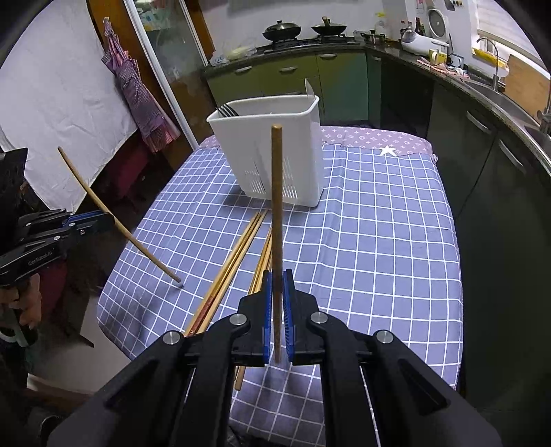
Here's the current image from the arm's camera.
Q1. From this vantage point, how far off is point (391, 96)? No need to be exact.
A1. 102 centimetres

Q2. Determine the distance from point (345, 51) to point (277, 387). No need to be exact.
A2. 185 centimetres

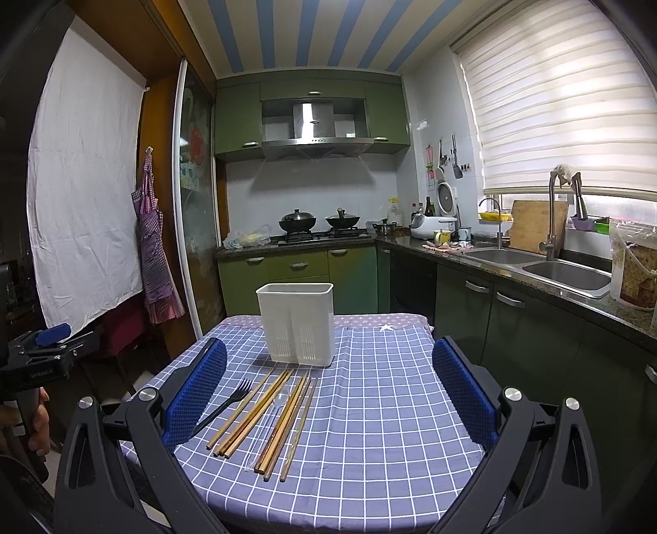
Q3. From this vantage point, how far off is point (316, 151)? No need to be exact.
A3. 212 centimetres

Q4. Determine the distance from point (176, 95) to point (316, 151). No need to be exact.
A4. 134 centimetres

